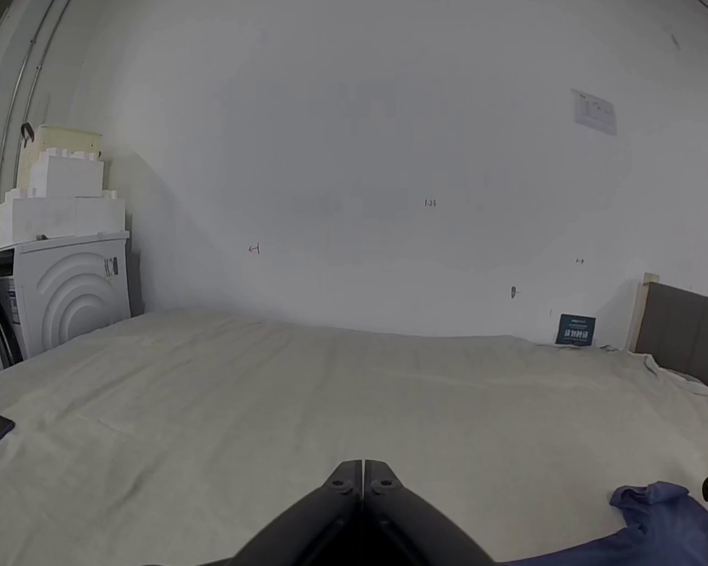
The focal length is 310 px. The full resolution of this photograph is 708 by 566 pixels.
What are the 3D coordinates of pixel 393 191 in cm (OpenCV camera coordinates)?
(13.8, -33.0, 107.9)

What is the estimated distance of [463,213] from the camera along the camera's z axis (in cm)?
105.2

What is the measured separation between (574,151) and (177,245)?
167.9 centimetres

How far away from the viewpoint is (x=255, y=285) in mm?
1196

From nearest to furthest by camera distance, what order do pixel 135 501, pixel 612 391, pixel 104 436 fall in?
pixel 135 501 < pixel 104 436 < pixel 612 391

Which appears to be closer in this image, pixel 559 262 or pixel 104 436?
pixel 104 436

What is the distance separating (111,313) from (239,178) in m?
0.77

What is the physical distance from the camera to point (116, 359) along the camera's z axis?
0.63 m

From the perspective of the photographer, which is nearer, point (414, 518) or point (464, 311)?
point (414, 518)

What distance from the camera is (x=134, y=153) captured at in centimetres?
120.4

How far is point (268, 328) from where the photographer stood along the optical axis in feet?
3.30

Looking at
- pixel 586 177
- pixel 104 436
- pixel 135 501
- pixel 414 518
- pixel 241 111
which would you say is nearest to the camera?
pixel 414 518

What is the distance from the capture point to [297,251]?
1155 mm

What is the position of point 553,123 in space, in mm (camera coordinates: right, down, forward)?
(753, -651, 948)

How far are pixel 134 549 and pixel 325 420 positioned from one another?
1.184 ft

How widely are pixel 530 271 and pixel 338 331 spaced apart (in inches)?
29.14

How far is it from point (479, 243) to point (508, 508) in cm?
91.5

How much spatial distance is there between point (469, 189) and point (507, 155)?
20.6cm

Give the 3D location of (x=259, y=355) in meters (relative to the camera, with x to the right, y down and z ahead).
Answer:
(-0.243, 0.183, 0.756)

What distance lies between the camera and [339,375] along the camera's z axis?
0.68 metres

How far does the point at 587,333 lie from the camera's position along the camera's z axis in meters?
1.02

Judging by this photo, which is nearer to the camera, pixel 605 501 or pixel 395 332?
pixel 605 501

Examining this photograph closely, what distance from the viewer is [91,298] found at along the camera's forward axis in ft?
3.04
